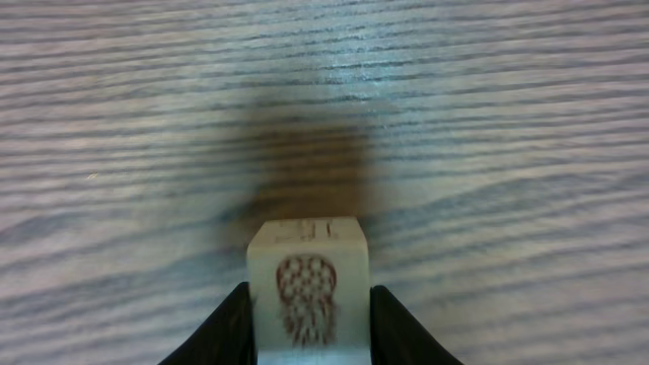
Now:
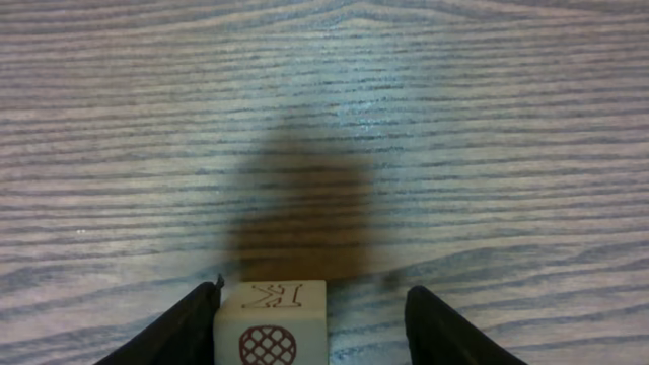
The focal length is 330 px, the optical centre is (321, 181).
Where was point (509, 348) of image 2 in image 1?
[541, 279]
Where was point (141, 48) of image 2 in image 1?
out of view
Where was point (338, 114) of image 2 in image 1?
[363, 37]
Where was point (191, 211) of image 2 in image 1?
[209, 150]
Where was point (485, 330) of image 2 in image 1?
[517, 261]
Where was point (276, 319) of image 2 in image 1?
[313, 249]
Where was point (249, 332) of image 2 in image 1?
[287, 260]
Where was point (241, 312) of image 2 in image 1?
[275, 246]
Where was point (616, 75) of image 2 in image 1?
out of view
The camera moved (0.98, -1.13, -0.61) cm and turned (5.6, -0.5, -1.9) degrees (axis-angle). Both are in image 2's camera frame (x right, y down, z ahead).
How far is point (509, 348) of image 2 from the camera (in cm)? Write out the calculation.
In image 1: (541, 279)
Lens distortion: small
With the camera's turn undone = (541, 279) rotated by (-5.6, 0.5, 1.9) degrees = (549, 324)
Shift in x = 549 - 509 = 40 px
Pixels from centre = 549 - 321 = 228 px
Depth = (focal length * move right - pixels from centre * move ahead) / shift = (330 * 0.98 - 228 * (-0.61)) / 40 = (323.4 - (-139.08)) / 40 = 462.48 / 40 = 11.6 cm
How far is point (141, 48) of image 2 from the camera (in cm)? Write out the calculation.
In image 1: out of view, so can't triangulate
Depth: about 11.3 cm
